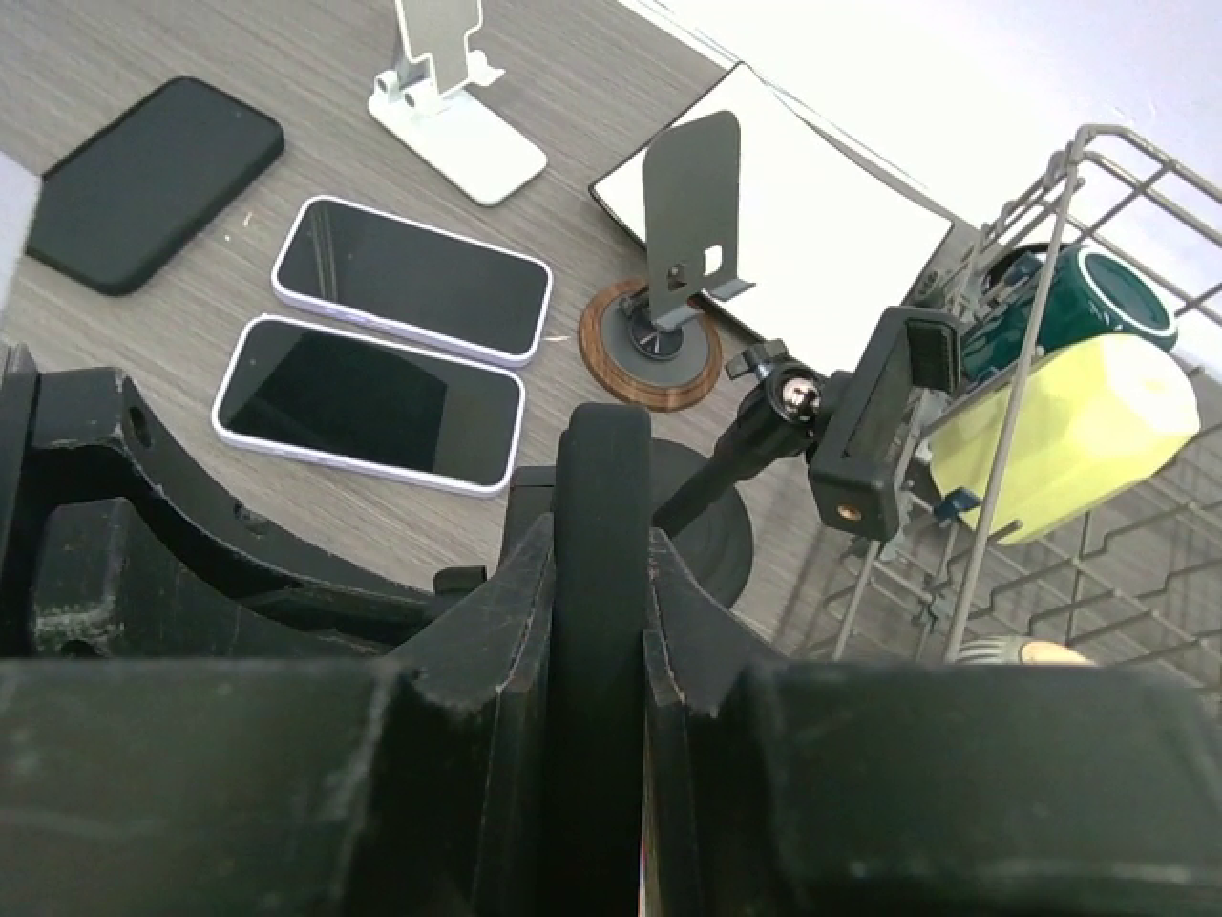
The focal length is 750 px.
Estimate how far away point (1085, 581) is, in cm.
47.4
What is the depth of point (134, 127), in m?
0.421
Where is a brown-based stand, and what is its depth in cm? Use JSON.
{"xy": [608, 363], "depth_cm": 44.7}
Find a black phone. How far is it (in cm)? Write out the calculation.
Position in the image: (149, 180)
Opposite edges: (100, 132), (196, 234)
Size in the image = √((196 − 100)² + (234 − 132)²) = 140 px
Physical size ≈ 8.1 cm
Distance = focal length × physical size / size in the image = 750 × 8.1 / 140 = 43.4 cm
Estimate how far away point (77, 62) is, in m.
0.438
